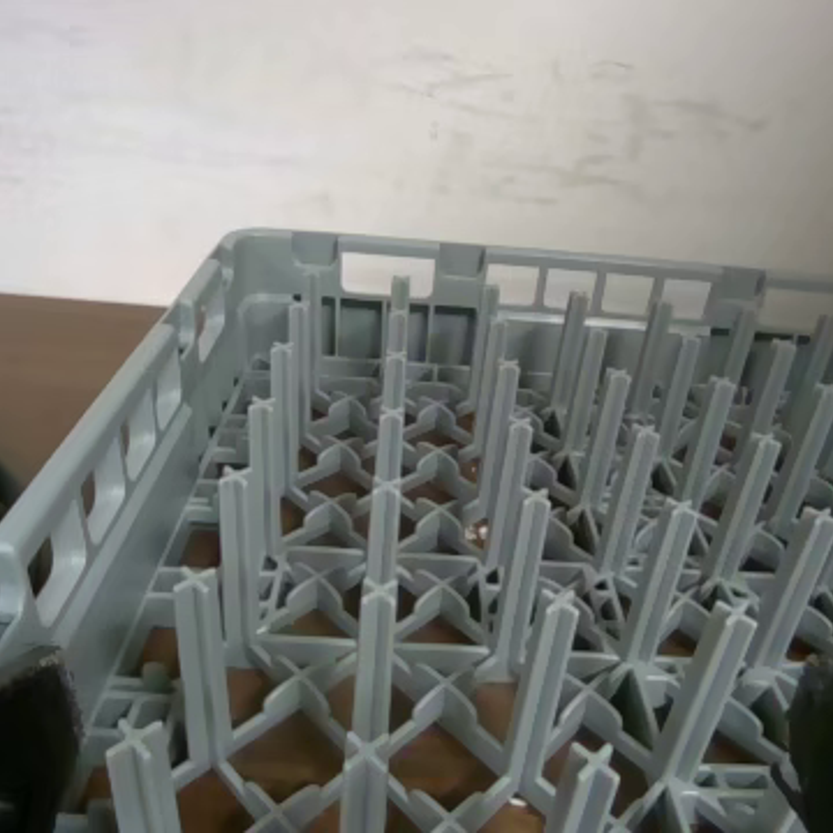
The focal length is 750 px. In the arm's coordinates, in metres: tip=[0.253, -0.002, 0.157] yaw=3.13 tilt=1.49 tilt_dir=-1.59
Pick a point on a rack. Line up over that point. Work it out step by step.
Rack: at (487, 533)
Where the gripper would land: below the image
Error right in the image ≈ 0.035 m
Error up in the image ≈ 0.218 m
Image right, in the arm's axes = (cos(yaw), sin(yaw)) = (cos(3.13), sin(3.13)) = (-1.000, 0.012)
Image up, in the arm's axes = (-sin(yaw), cos(yaw)) = (-0.012, -1.000)
Move = error right * image right + error up * image up = 0.035 * (-1.000, 0.012) + 0.218 * (-0.012, -1.000) = (-0.038, -0.218) m
New position = tip + move = (0.253, -0.002) + (-0.038, -0.218) = (0.215, -0.220) m
Length of the move = sqrt((-0.038)^2 + (-0.218)^2) = 0.221 m
Already lined up (within 0.02 m)? 0.221 >= 0.02, so no
